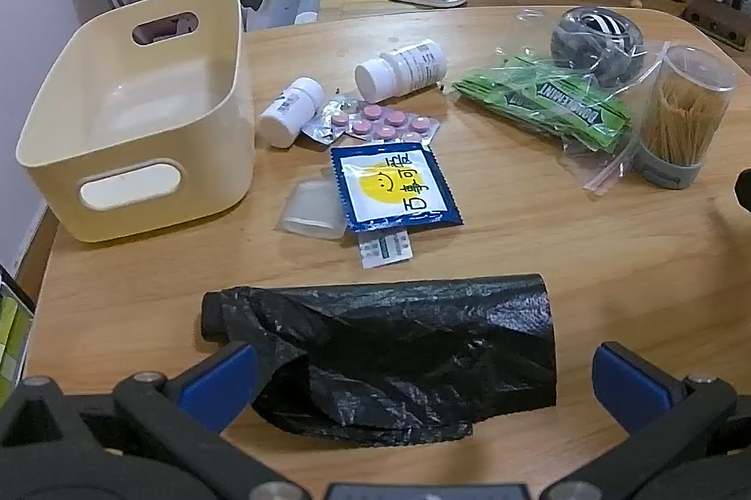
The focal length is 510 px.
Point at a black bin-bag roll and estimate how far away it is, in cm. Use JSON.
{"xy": [390, 349], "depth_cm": 20.7}
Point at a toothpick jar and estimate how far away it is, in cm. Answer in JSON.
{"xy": [684, 115], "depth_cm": 26.2}
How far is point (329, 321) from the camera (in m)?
0.21
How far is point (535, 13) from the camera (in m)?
0.45
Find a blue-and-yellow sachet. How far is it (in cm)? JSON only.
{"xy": [395, 192], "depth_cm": 27.7}
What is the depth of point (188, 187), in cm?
24.9
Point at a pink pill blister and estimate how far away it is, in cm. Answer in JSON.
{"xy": [390, 123], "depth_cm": 33.1}
